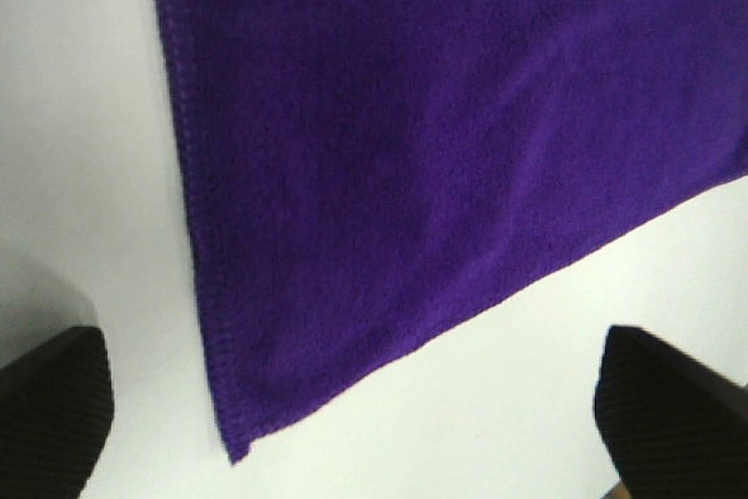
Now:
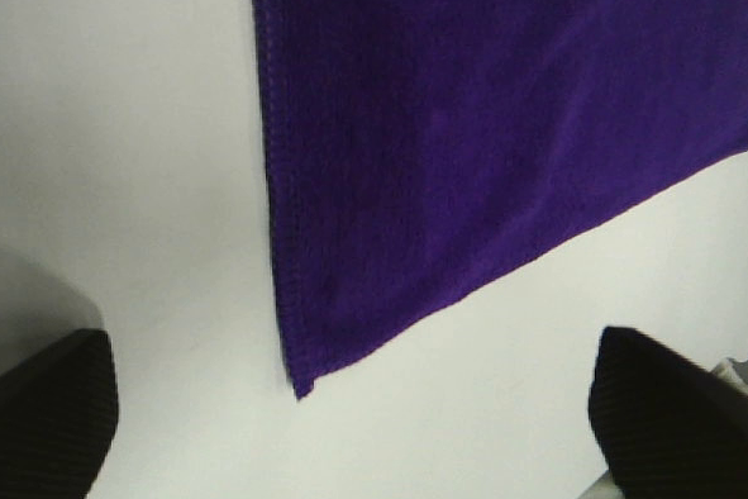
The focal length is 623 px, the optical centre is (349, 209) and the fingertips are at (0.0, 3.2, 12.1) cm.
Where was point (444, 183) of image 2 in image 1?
[394, 229]
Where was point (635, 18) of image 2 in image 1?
[604, 52]
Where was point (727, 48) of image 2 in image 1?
[705, 80]
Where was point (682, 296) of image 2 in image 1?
[672, 325]
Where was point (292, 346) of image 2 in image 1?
[225, 408]
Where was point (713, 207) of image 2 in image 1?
[700, 237]
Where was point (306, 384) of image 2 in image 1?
[242, 447]
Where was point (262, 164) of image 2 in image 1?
[184, 218]
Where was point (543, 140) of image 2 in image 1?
[503, 180]
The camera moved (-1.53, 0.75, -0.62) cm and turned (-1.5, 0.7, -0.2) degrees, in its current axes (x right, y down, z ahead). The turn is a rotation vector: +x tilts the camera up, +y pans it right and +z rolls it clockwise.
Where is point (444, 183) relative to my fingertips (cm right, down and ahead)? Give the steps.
Match in image 1: (394, 229)
Lens distortion: small
With the camera's turn undone = (394, 229) rotated by (1.5, -0.7, 0.2) degrees = (386, 213)
Parallax in x = 386 - 444 = -58 px
Pixels from centre = 386 - 349 = 37 px
Depth = (focal length × move right - pixels from centre × move ahead) / parallax = (623 × (-1.53) - 37 × (-0.62)) / (-58) = (-953.19 - (-22.94)) / (-58) = -930.25 / (-58) = 16.0 cm
Right of the camera = (x - centre x) × depth / focal length = (444 - 349) × 16.0 / 623 = 2.4 cm
Down from the camera = (y - centre y) × depth / focal length = (183 - 209) × 16.0 / 623 = -0.7 cm
From the fingertips = (right, down, depth) - fingertips = (2.4, -0.7, 16.0) - (0.0, 3.2, 12.1) = (2.4, -3.9, 3.9) cm
Between the fingers? no
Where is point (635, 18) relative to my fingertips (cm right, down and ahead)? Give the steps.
Match in image 1: (604, 52)
Lens distortion: small
With the camera's turn undone = (604, 52) rotated by (1.5, -0.7, 0.2) degrees = (597, 36)
Parallax in x = 597 - 635 = -38 px
Pixels from centre = 597 - 349 = 248 px
Depth = (focal length × move right - pixels from centre × move ahead) / parallax = (623 × (-1.53) - 248 × (-0.62)) / (-38) = (-953.19 - (-153.76)) / (-38) = -799.43 / (-38) = 21.0 cm
Right of the camera = (x - centre x) × depth / focal length = (635 - 349) × 21.0 / 623 = 9.6 cm
Down from the camera = (y - centre y) × depth / focal length = (18 - 209) × 21.0 / 623 = -6.4 cm
From the fingertips = (right, down, depth) - fingertips = (9.6, -6.4, 21.0) - (0.0, 3.2, 12.1) = (9.6, -9.6, 8.9) cm
Between the fingers? no
